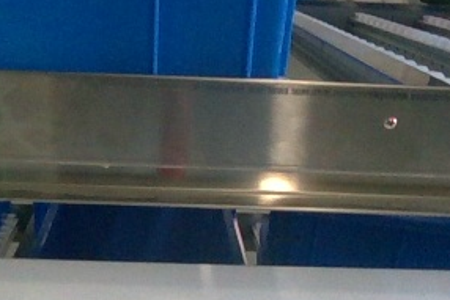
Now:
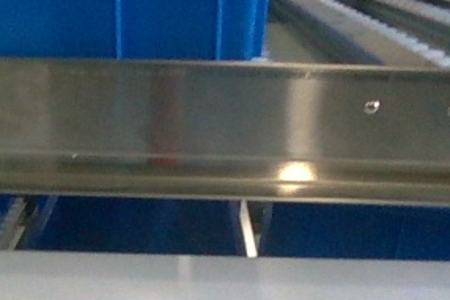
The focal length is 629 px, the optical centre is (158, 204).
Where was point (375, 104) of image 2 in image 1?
[393, 120]
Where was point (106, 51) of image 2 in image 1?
[142, 67]
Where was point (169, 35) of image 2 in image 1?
[202, 53]
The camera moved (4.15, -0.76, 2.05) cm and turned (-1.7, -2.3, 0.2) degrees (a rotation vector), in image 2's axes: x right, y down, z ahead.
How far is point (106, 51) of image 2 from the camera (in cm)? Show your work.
Match in image 1: (142, 67)
Lens distortion: small
With the camera's turn undone = (142, 67) rotated by (1.7, 2.3, -0.2) degrees = (167, 47)
Disparity in x = 167 - 106 = 61 px
Pixels from centre = 167 - 158 = 9 px
Depth = (focal length * move right - pixels from centre * move ahead) / disparity = (629 * 4.15 - 9 * 2.05) / 61 = (2610.35 - 18.45) / 61 = 2591.9 / 61 = 42.5 cm
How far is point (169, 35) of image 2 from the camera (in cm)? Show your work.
Match in image 1: (202, 53)
Lens distortion: small
With the camera's turn undone = (202, 53) rotated by (1.7, 2.3, -0.2) degrees = (227, 32)
Disparity in x = 227 - 169 = 58 px
Pixels from centre = 227 - 158 = 69 px
Depth = (focal length * move right - pixels from centre * move ahead) / disparity = (629 * 4.15 - 69 * 2.05) / 58 = (2610.35 - 141.45) / 58 = 2468.9 / 58 = 42.6 cm
